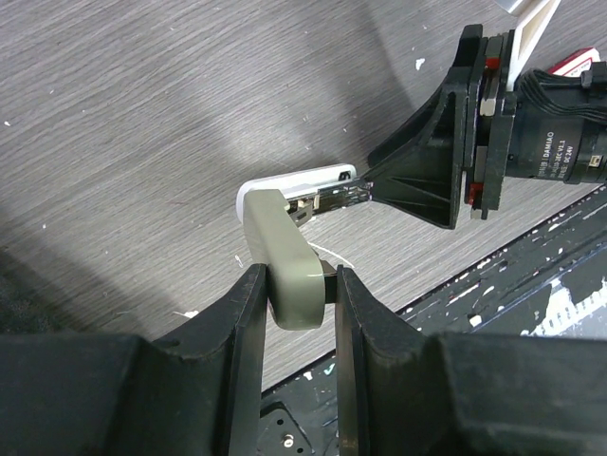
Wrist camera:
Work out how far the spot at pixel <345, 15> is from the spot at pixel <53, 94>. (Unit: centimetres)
approx 21.8 centimeters
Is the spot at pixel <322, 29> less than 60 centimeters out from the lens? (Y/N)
Y
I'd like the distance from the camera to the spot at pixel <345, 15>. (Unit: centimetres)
Roughly 28.2 centimeters.
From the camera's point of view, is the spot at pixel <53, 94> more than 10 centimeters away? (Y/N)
Y
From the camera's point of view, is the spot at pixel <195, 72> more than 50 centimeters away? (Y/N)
N
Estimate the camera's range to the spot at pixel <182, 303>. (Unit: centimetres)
30.4 centimeters.
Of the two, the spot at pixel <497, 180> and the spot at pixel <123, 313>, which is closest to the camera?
The spot at pixel <497, 180>.
